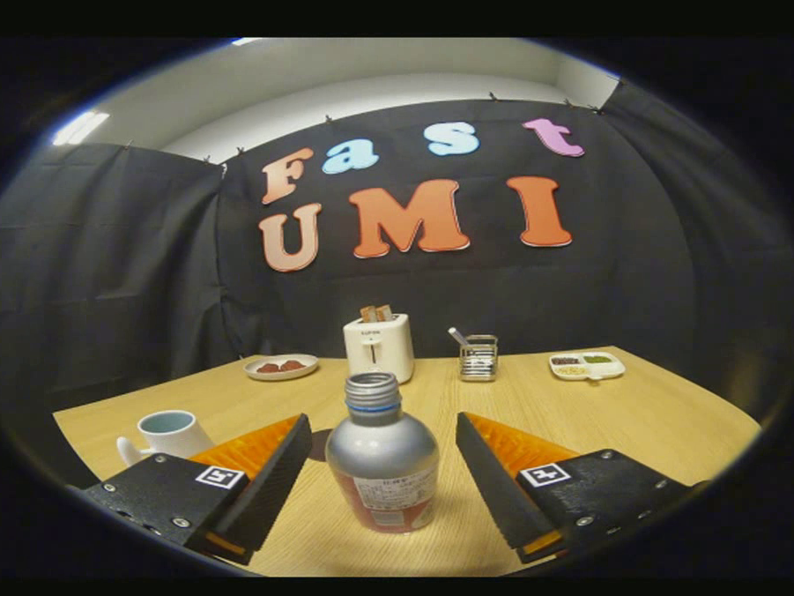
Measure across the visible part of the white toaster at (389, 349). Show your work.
Physical size ≈ 14.8 cm
Edges: (347, 355), (412, 346)
Size in pixels = √((412 - 347)² + (355 - 346)²) = 66 px
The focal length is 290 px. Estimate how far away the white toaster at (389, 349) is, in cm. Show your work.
Depth = focal length · physical size / size in pixels = 290 · 14.8 / 66 = 65.0 cm
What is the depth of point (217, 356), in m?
1.090
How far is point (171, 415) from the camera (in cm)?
25.9
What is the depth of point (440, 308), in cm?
88.9
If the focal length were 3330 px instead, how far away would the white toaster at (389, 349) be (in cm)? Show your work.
Depth = focal length · physical size / size in pixels = 3330 · 14.8 / 66 = 746.7 cm
